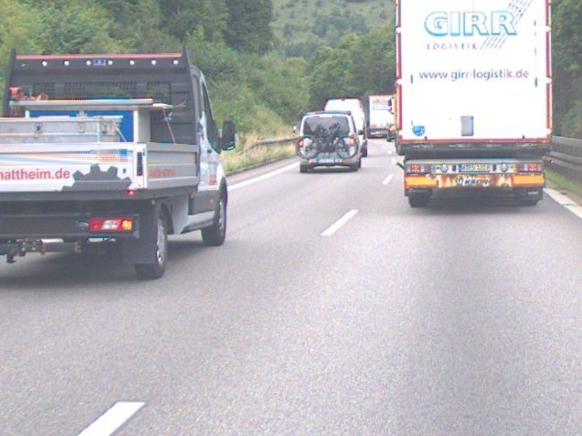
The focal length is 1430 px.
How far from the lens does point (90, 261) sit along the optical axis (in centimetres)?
1279

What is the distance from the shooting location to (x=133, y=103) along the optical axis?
14.5 metres

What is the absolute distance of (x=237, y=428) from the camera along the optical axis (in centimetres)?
753

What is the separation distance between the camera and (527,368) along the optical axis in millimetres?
9057

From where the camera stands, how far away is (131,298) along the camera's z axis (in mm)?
12996

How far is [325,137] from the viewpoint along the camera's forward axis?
45.6 m

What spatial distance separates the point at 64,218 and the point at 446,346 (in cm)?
415

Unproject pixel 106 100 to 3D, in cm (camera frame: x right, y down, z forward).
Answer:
(-190, -117, 1532)

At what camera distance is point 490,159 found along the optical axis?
26396 millimetres

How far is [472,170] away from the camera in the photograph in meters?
23.1

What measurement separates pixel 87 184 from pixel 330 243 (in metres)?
6.92

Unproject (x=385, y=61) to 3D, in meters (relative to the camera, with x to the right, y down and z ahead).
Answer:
(1.48, -2.36, 22.74)

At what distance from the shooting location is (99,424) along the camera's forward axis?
754 centimetres

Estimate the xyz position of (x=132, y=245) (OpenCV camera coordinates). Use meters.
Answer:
(-1.35, 0.22, 12.81)
